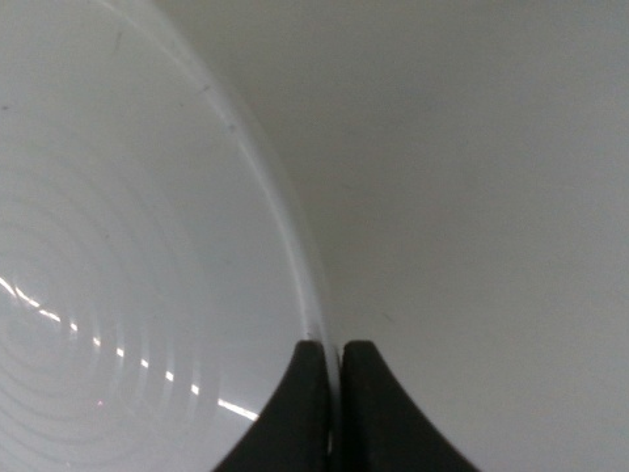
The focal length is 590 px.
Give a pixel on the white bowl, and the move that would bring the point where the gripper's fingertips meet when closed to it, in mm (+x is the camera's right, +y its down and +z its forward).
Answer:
(63, 262), offset (-76, -24, 52)

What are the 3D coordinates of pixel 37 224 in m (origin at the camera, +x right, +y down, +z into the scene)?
(-0.079, -0.003, 0.169)

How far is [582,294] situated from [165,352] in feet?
0.392

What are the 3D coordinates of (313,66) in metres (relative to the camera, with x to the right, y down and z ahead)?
(0.000, -0.049, 0.172)

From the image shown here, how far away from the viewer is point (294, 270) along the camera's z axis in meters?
0.171

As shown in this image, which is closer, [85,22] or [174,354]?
[85,22]

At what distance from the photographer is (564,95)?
16.0 cm

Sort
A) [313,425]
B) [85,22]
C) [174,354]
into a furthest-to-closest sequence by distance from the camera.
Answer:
[174,354] > [85,22] > [313,425]

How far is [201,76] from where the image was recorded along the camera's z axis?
17.4 centimetres

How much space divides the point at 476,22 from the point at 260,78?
0.205 ft

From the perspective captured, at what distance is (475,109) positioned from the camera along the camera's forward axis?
16.5cm

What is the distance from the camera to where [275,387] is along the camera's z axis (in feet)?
0.315

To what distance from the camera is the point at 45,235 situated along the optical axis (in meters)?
0.169

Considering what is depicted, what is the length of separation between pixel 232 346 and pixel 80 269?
4.9 centimetres

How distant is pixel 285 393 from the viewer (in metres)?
0.094

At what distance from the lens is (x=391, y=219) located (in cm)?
17.8

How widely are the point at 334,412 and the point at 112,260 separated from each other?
84 millimetres
